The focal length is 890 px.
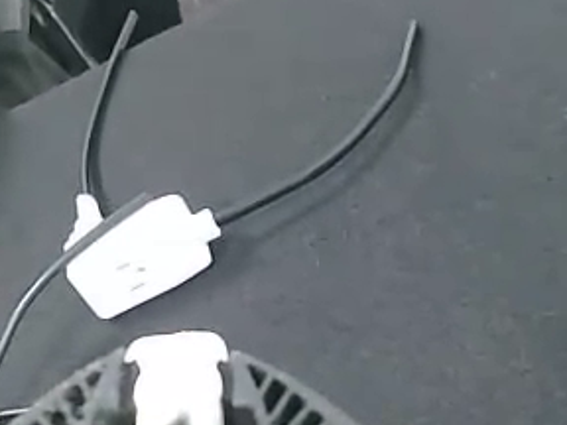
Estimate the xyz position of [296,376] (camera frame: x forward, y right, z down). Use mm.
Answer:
(284, 4, 53)

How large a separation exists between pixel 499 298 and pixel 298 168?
10.0 centimetres

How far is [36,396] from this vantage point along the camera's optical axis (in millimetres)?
324

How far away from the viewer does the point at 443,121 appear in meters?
0.332

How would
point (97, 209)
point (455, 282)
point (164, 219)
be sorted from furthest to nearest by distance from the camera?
point (97, 209) > point (164, 219) > point (455, 282)

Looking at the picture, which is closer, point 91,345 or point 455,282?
point 455,282

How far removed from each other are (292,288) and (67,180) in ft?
0.450

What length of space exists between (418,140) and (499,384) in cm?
10.4

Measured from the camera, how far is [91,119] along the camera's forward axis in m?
0.409

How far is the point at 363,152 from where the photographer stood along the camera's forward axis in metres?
0.338

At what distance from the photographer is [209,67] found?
405 millimetres

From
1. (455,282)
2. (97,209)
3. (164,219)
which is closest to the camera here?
(455,282)

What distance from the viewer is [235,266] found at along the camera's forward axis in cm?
32.7

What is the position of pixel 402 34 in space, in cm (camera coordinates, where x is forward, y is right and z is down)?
(36.9, 4.8, -7.2)

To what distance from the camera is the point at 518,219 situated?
294 millimetres

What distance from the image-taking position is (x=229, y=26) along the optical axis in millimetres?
418

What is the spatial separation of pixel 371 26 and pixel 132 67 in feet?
0.391

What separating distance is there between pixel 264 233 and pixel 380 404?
0.286 ft

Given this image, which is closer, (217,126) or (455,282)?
(455,282)

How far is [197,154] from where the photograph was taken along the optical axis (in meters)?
0.373

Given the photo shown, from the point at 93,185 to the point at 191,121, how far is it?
0.051 m

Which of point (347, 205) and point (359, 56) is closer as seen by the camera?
point (347, 205)

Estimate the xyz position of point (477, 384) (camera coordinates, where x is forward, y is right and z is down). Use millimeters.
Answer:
(264, 57, 51)
